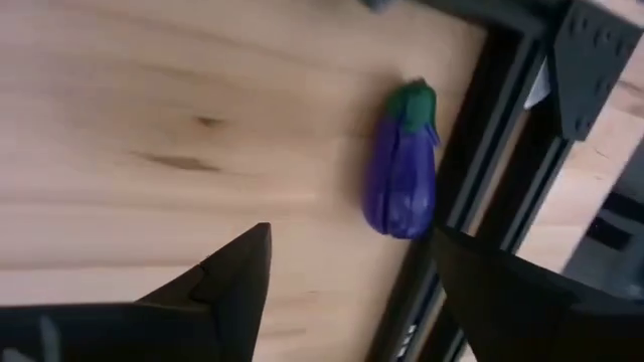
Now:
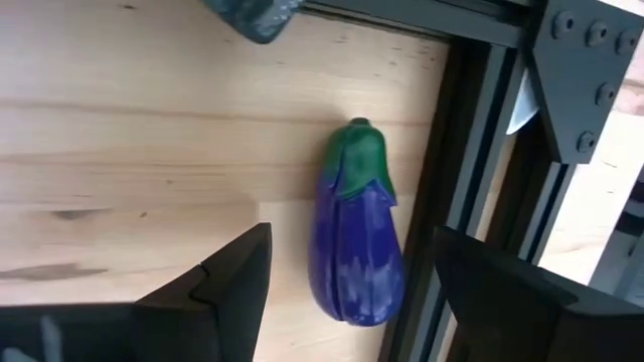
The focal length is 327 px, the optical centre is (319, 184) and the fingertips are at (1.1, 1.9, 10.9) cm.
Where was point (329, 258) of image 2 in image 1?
[384, 181]
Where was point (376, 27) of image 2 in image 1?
[438, 10]
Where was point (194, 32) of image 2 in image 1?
out of view
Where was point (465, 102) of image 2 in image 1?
[495, 78]
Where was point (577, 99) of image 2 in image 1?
[581, 87]
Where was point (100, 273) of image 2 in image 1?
[215, 170]
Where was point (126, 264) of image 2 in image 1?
[233, 167]
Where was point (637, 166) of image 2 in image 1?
[623, 159]
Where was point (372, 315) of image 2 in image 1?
[408, 231]
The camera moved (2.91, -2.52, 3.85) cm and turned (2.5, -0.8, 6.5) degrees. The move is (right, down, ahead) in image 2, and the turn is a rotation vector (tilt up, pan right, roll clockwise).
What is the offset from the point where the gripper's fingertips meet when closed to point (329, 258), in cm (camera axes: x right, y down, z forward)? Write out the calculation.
Match in image 1: (384, 181)
Lens distortion: small
With the camera's turn undone = (384, 181) rotated by (-2.5, 0.8, -6.5) degrees = (389, 188)
Shift in y = 188 - 258 = -70 px
Pixels from centre = 188 - 184 = 4 px
Depth = (focal length * move down - pixels from centre * move ahead) / shift = (327 * (-2.52) - 4 * 3.85) / (-70) = (-824.04 - 15.4) / (-70) = -839.44 / (-70) = 12.0 cm
Right of the camera = (x - centre x) * depth / focal length = (329 - 319) * 12.0 / 327 = 0.4 cm
Down from the camera = (y - centre y) * depth / focal length = (258 - 184) * 12.0 / 327 = 2.7 cm
Offset = (right, down, depth) - fingertips = (0.4, 2.7, 12.0) - (1.1, 1.9, 10.9) = (-0.7, 0.8, 1.1) cm
Is that point where the fingertips would close? maybe
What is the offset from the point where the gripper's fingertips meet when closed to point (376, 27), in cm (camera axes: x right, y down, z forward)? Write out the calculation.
Match in image 1: (438, 10)
Lens distortion: small
With the camera's turn undone = (438, 10) rotated by (-2.5, 0.8, -6.5) degrees = (421, 15)
Shift in x = 421 - 376 = 45 px
Pixels from centre = 421 - 319 = 102 px
Depth = (focal length * move right - pixels from centre * move ahead) / shift = (327 * 2.91 - 102 * 3.85) / 45 = (951.57 - 392.7) / 45 = 558.87 / 45 = 12.4 cm
Right of the camera = (x - centre x) * depth / focal length = (376 - 319) * 12.4 / 327 = 2.2 cm
Down from the camera = (y - centre y) * depth / focal length = (27 - 184) * 12.4 / 327 = -6.0 cm
Offset = (right, down, depth) - fingertips = (2.2, -6.0, 12.4) - (1.1, 1.9, 10.9) = (1.1, -7.9, 1.5) cm
Is that point where the fingertips would close? no
